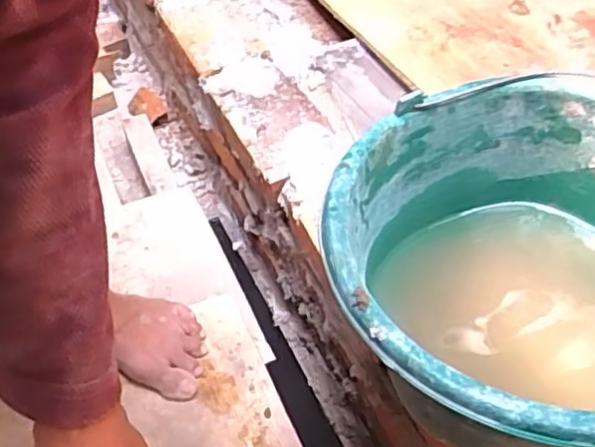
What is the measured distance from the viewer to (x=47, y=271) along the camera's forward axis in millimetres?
285

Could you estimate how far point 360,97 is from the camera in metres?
0.871

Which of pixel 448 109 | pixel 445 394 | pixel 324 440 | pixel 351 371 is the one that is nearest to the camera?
pixel 445 394

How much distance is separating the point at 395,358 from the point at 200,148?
0.674 meters

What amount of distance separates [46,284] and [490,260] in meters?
0.343

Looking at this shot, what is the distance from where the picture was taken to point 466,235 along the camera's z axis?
1.700 feet

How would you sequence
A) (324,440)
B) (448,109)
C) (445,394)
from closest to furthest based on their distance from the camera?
1. (445,394)
2. (448,109)
3. (324,440)

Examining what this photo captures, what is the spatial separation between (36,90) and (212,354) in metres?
0.466

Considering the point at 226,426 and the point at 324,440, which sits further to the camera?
the point at 324,440

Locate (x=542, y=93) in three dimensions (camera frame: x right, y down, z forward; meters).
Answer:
(0.172, -0.091, 0.478)

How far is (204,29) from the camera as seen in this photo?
2.858 ft

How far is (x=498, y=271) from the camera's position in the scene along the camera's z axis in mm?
505

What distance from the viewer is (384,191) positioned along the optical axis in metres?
0.476

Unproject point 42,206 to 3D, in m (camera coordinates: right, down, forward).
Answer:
(-0.111, -0.007, 0.275)

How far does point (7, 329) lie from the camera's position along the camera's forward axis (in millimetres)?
291

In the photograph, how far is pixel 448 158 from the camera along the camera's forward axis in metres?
0.497

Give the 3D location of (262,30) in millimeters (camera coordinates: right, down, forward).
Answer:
(-55, -288, 987)

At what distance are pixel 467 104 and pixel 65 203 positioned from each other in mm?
303

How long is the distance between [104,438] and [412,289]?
26.0 centimetres

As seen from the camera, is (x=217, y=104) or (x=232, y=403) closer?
(x=232, y=403)

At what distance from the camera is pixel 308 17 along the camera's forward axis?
39.57 inches

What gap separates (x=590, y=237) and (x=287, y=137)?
32.7cm

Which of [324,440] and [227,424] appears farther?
[324,440]
